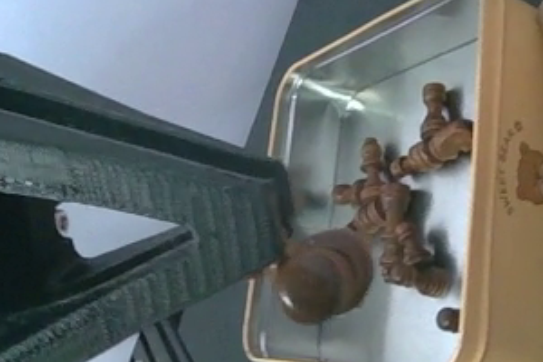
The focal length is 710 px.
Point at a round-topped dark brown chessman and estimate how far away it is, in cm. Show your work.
Position in the image: (326, 270)
Opposite edges: (278, 292), (370, 259)
Apparent span = sqrt((370 - 278)^2 + (292 - 259)^2) = 98 px
Physical span: about 1.9 cm
Depth = focal length * physical span / apparent span = 710 * 1.9 / 98 = 13.8 cm
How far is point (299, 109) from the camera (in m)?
0.463
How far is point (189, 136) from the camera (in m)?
0.143
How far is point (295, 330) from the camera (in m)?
0.430
